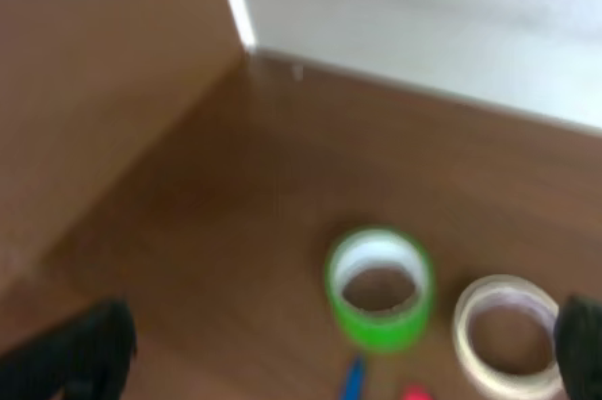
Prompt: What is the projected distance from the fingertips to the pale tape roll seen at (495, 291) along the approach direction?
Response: Looking down the gripper's axis, the fingertips are behind the pale tape roll seen at (495, 291) by 22.9 centimetres.

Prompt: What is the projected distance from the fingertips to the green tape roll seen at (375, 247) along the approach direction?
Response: The green tape roll seen at (375, 247) lies ahead of the gripper tips, along the gripper axis, by 25.6 centimetres.

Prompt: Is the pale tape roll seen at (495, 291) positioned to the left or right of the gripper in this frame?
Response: In this image, the pale tape roll seen at (495, 291) sits on the gripper's right.

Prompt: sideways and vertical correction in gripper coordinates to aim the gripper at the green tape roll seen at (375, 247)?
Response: The alignment correction needed for the green tape roll seen at (375, 247) in the gripper's frame is 2.5 centimetres right and 17.6 centimetres down.

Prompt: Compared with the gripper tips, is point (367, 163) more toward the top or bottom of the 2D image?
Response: Point (367, 163) is closer to the top edge than the gripper tips.

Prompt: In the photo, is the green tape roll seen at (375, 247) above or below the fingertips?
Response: In the photo, the green tape roll seen at (375, 247) is above the fingertips.

